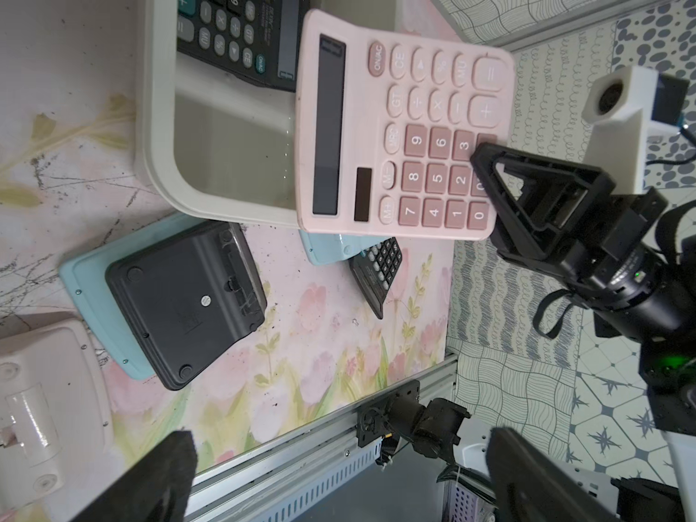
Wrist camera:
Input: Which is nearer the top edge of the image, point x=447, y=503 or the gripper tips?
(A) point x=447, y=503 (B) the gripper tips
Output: (B) the gripper tips
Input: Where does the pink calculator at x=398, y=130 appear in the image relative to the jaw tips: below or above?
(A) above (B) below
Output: (A) above
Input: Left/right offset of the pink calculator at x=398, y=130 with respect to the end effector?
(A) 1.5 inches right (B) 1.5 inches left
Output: (A) 1.5 inches right
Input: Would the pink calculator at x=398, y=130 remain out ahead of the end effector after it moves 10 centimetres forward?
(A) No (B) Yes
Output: (B) Yes
